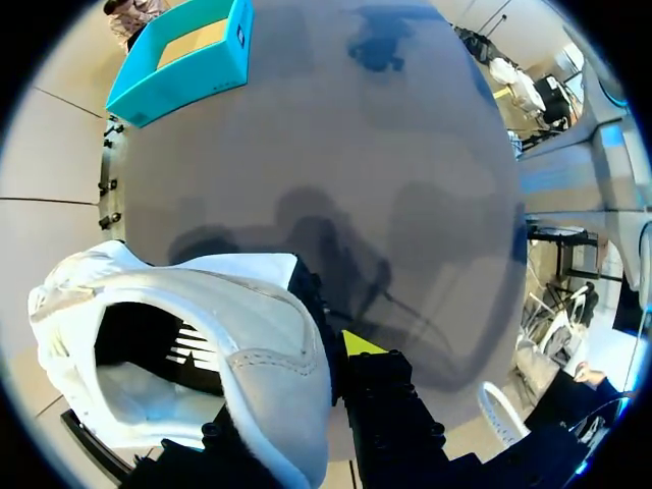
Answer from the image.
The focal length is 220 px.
[request] What depth would a depth sensor at the camera report for point [402, 321] (inches)? Leave out the unit.
[reply] 14.8
[request] Estimate how far from the lens point [501, 206] is. Use inches. Leave out the unit.
[reply] 14.4
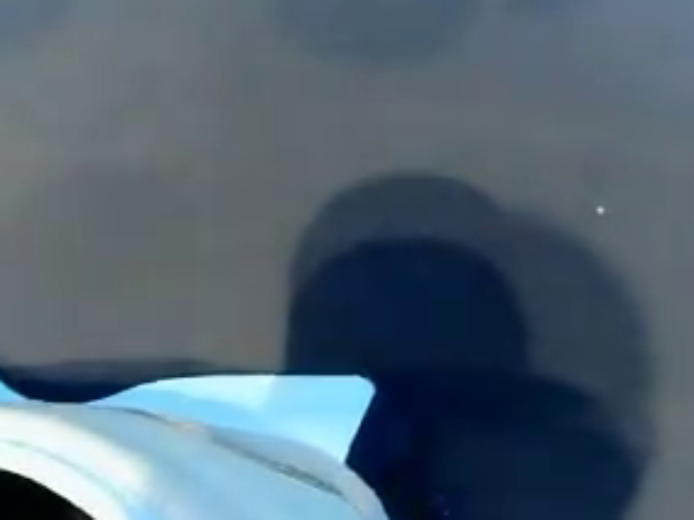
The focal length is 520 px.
[request] What depth would a depth sensor at the camera report for point [33, 212] (inches)? Leave out the unit.
[reply] 6.5
[request] Estimate how far from the lens point [234, 467] is. Use inches. Leave out the unit.
[reply] 3.0
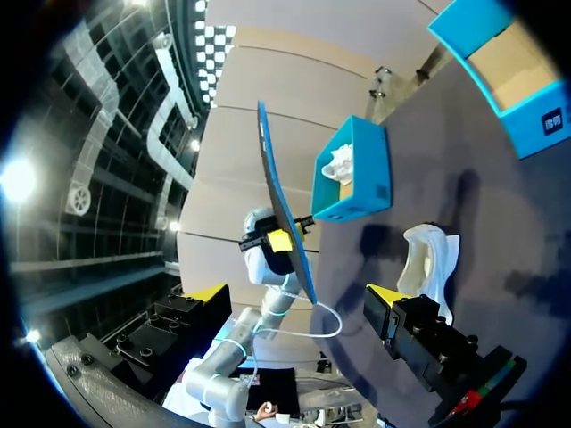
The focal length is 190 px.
[request] What depth would a depth sensor at the camera report for point [348, 316] (inches)? Leave out the unit.
[reply] 25.1
[request] Estimate how far from the lens point [176, 195] is. Use inches. Leave out the unit.
[reply] 212.5
